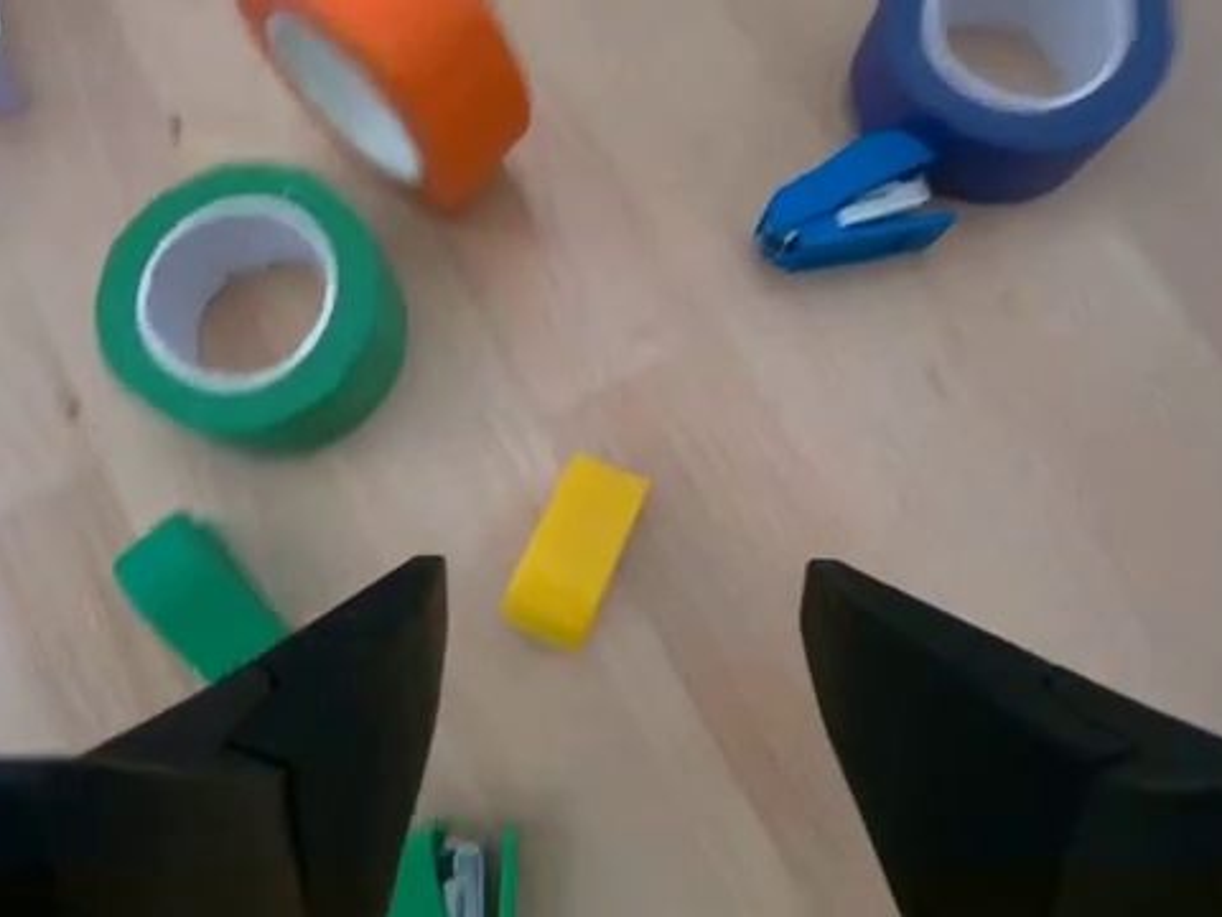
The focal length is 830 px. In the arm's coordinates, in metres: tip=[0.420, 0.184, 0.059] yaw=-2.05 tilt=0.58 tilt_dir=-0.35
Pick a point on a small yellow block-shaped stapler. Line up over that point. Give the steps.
Small yellow block-shaped stapler: at (576, 548)
Spot straight below the gripper: (637, 615)
Error right in the image ≈ -0.012 m
Error up in the image ≈ 0.012 m
Image right, in the arm's axes = (cos(yaw), sin(yaw)) = (cos(-2.05), sin(-2.05)) = (-0.461, -0.887)
Image up, in the arm's axes = (-sin(yaw), cos(yaw)) = (0.887, -0.461)
Move = error right × image right + error up × image up = -0.012 × (-0.461, -0.887) + 0.012 × (0.887, -0.461) = (0.016, 0.005) m
Goal = tip + move = (0.420, 0.184) + (0.016, 0.005) = (0.436, 0.189) m
Length of the move = √(0.016² + 0.005²) = 0.017 m
Lined up before the move (within 0.02 m)? 0.017 < 0.02, so yes
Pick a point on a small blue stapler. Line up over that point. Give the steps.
Small blue stapler: at (859, 205)
Spot straight below the gripper: (637, 615)
Error right in the image ≈ 0.050 m
Error up in the image ≈ 0.088 m
Image right, in the arm's axes = (cos(yaw), sin(yaw)) = (cos(-2.05), sin(-2.05)) = (-0.461, -0.887)
Image up, in the arm's axes = (-sin(yaw), cos(yaw)) = (0.887, -0.461)
Move = error right × image right + error up × image up = 0.050 × (-0.461, -0.887) + 0.088 × (0.887, -0.461) = (0.055, -0.085) m
Goal = tip + move = (0.420, 0.184) + (0.055, -0.085) = (0.475, 0.099) m
Length of the move = √(0.055² + (-0.085)²) = 0.101 m
Lined up before the move (within 0.02 m)? 0.101 ≥ 0.02, so no
